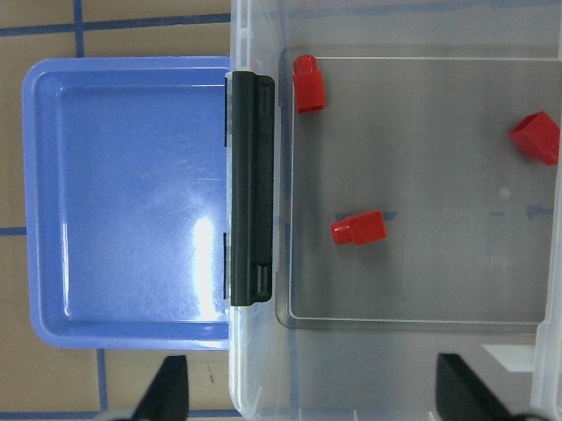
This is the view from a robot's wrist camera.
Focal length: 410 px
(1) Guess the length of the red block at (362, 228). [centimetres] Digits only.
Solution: 5.6
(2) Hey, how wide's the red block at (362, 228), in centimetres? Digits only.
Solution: 3.3
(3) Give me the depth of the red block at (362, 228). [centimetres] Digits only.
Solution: 44.3
